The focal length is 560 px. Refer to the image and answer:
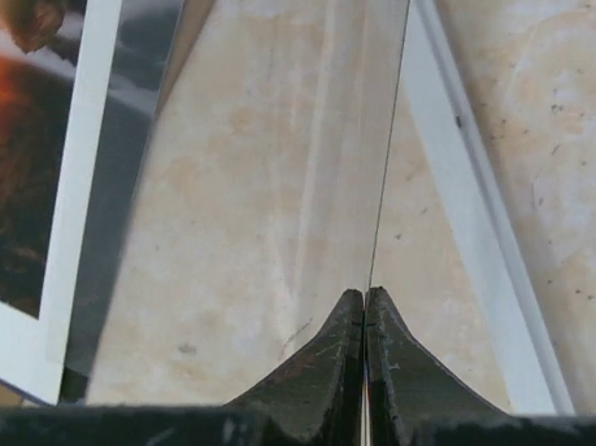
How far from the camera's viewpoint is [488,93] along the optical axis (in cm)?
24.3

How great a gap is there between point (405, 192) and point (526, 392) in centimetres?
10.5

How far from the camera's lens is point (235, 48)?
30.0cm

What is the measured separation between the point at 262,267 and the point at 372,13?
0.14 m

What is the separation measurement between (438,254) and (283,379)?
186 millimetres

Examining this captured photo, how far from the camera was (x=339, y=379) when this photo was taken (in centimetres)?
8.7

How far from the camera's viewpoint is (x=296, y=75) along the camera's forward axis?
11.24 inches

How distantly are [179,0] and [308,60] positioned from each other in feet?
0.26

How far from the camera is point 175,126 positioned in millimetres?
321

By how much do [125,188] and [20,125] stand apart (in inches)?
3.46

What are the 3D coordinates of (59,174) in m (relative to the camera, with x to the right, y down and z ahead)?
(-0.141, -0.029, 0.359)

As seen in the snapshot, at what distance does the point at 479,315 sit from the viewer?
25.4cm

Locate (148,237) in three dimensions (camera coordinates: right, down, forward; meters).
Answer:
(-0.083, 0.008, 0.336)

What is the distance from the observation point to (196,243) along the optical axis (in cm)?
32.2

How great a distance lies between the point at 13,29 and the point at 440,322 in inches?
12.07

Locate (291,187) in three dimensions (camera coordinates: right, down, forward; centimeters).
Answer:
(-0.2, -1.8, 29.2)

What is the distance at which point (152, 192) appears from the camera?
1.089 ft

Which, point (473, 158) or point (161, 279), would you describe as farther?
point (161, 279)

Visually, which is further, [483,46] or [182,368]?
[182,368]

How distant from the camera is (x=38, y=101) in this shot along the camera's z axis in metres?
0.36

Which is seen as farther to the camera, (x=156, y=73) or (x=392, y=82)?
(x=156, y=73)

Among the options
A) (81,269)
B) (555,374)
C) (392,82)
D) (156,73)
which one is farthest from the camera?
(81,269)

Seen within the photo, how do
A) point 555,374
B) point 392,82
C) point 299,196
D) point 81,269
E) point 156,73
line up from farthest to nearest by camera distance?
1. point 81,269
2. point 156,73
3. point 299,196
4. point 392,82
5. point 555,374
